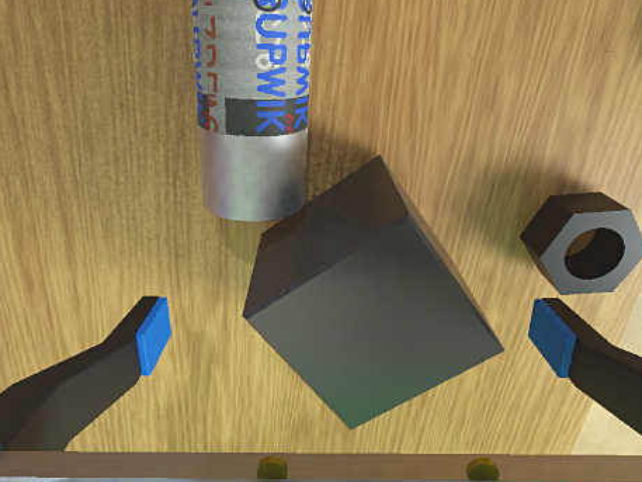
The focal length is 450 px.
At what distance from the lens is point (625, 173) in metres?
0.161

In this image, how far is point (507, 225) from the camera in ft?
0.556

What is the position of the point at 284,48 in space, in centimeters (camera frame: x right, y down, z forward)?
(-0.9, -5.0, 11.2)

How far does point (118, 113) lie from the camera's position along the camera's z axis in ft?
0.483

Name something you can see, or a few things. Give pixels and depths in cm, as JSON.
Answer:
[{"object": "block", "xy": [365, 298], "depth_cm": 12.0}, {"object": "nut", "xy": [597, 255], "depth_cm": 16.8}, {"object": "battery", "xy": [252, 101], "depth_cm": 11.5}]

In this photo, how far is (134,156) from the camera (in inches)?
6.07

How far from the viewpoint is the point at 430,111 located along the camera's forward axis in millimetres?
149

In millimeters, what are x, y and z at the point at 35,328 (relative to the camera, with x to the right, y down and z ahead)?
(-119, 36, 187)

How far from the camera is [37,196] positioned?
16.0 centimetres

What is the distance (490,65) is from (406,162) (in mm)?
41

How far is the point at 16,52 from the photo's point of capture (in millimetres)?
138

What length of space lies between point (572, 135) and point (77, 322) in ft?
0.668

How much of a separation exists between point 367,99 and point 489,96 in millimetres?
41

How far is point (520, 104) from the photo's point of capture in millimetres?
149

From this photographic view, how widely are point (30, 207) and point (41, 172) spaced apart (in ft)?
0.051
